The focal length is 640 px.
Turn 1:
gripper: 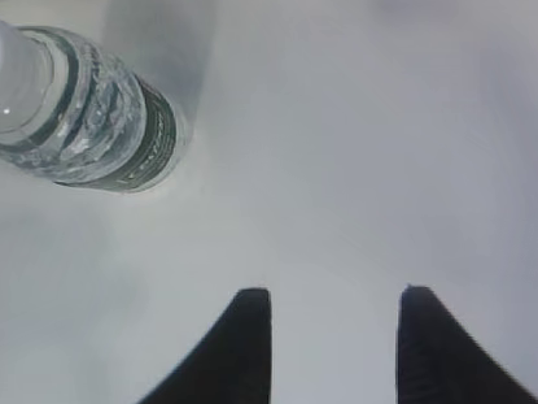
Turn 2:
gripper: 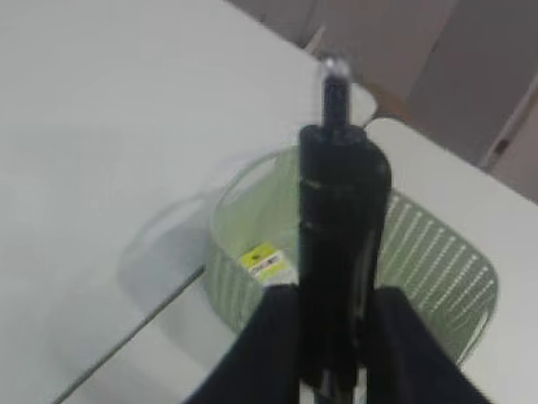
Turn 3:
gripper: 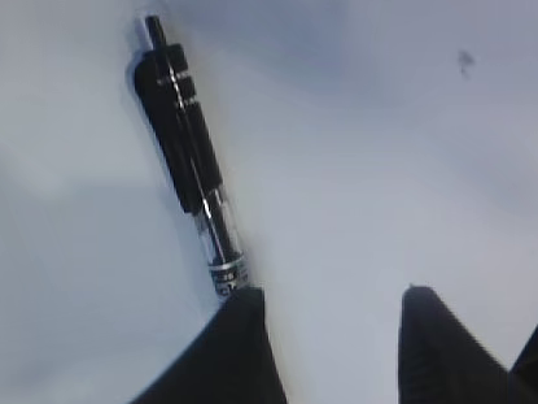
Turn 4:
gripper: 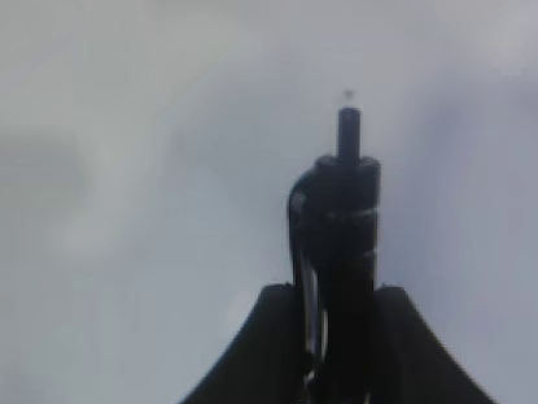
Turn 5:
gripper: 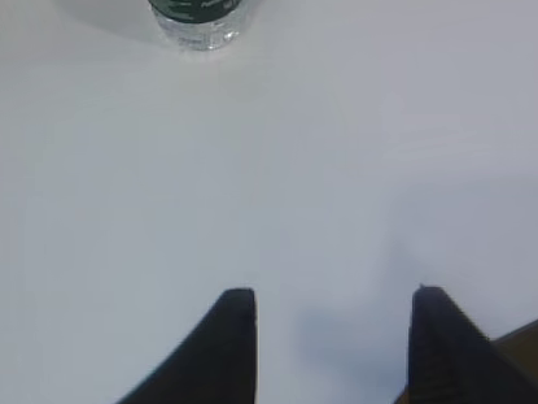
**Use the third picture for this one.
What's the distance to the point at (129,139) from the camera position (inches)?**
Depth: 7.6 inches.

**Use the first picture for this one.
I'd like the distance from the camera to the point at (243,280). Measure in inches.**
Approximately 14.4 inches.

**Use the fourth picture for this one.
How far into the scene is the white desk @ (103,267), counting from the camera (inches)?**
Looks like 9.2 inches.

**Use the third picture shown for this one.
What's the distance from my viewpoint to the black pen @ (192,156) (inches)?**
Its depth is about 7.4 inches.

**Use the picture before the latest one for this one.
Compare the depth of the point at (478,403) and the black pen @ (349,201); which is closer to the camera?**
It looks like the point at (478,403) is nearer.

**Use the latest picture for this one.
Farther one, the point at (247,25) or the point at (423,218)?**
The point at (247,25) is more distant.

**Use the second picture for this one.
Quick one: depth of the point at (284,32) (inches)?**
Looks like 75.6 inches.

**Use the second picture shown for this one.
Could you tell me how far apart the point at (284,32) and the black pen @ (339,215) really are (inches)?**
The distance is about 74.4 inches.

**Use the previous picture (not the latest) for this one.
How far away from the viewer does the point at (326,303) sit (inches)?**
About 4.3 inches.

